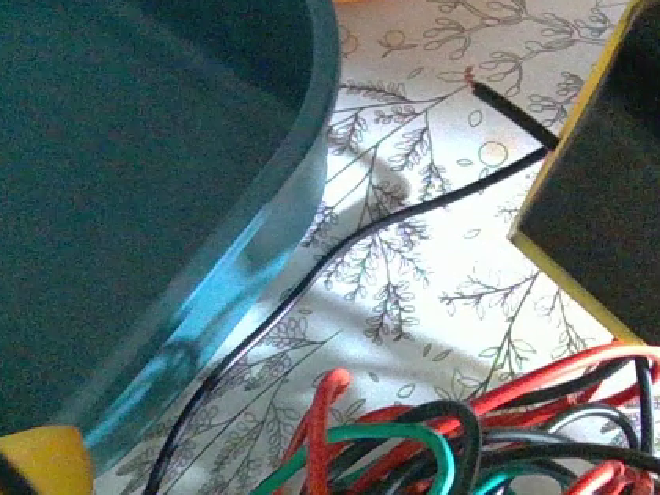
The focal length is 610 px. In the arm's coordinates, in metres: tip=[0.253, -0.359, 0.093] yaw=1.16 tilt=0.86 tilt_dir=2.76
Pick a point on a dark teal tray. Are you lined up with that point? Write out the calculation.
Dark teal tray: at (107, 134)
Where the gripper would land if lowered vertically: (398, 465)
Offset right in the picture ≈ -0.093 m
Offset up in the picture ≈ 0.103 m
Picture right, in the arm's axes = (cos(yaw), sin(yaw)) = (cos(1.16), sin(1.16)) = (0.399, 0.917)
Picture up, in the arm's axes = (-sin(yaw), cos(yaw)) = (-0.917, 0.399)
Move = offset right · picture right + offset up · picture up = -0.093 · (0.399, 0.917) + 0.103 · (-0.917, 0.399) = (-0.132, -0.044) m
Target = tip + move = (0.253, -0.359) + (-0.132, -0.044) = (0.121, -0.403) m
Distance to move = √((-0.132)² + (-0.044)²) = 0.139 m
Lined up (within 0.02 m)? 0.139 ≥ 0.02, so no
